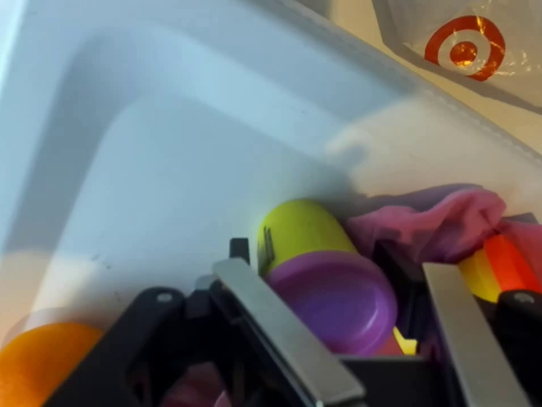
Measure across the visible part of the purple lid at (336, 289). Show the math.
Real span ~ 4.1 cm
Edges: (302, 254), (385, 340)
Apparent span = sqrt((385 - 302)**2 + (340 - 254)**2) = 120 px
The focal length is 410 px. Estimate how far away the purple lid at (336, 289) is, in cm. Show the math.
Depth = focal length * real span / apparent span = 410 * 4.1 / 120 = 14.0 cm
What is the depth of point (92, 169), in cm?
17.2
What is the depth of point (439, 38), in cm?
26.3
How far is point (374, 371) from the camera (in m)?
0.089
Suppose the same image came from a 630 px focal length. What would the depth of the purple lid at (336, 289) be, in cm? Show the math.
Depth = focal length * real span / apparent span = 630 * 4.1 / 120 = 21.5 cm
